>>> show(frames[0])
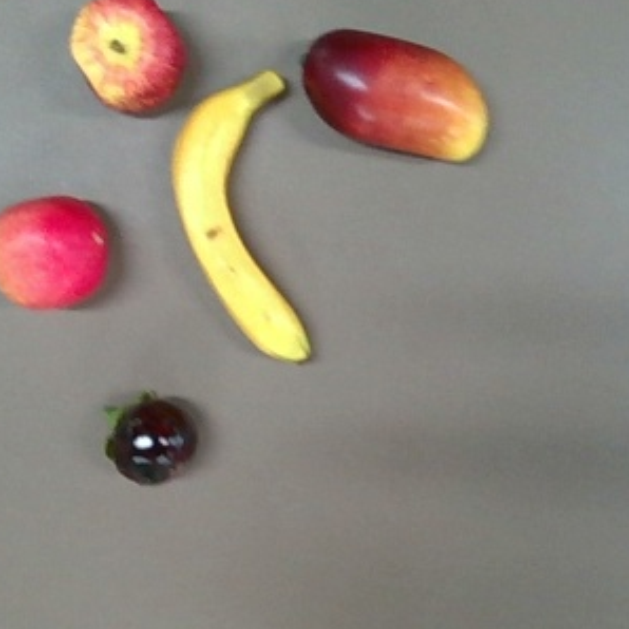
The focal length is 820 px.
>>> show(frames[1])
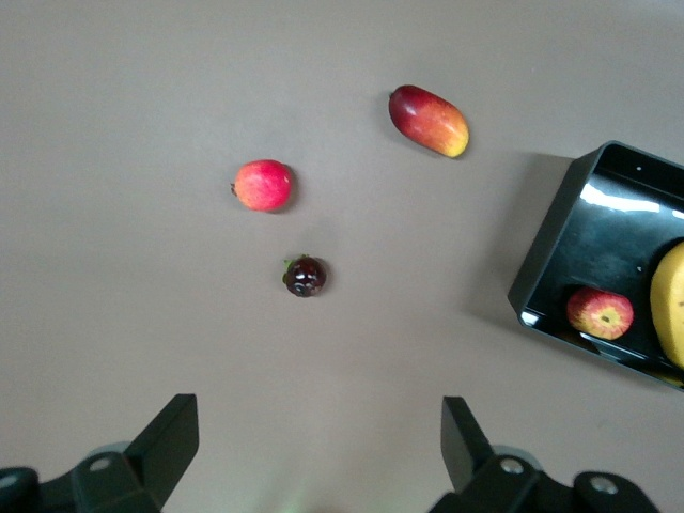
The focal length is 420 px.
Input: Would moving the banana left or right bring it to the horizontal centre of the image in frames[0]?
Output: right
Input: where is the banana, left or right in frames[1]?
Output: right
